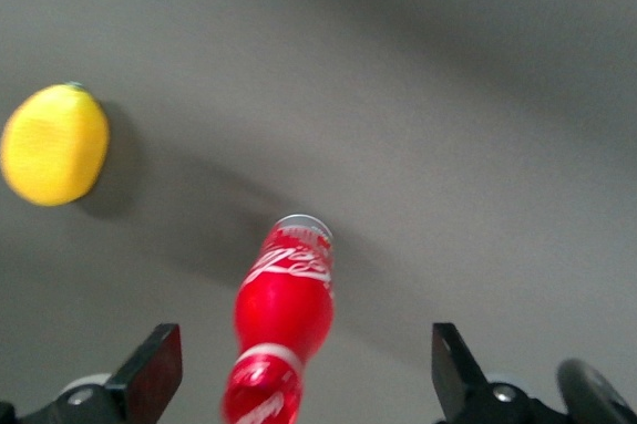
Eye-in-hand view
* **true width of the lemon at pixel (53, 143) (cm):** 7.5
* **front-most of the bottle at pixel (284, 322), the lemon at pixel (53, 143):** bottle
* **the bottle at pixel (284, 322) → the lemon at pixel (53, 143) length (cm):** 19.0
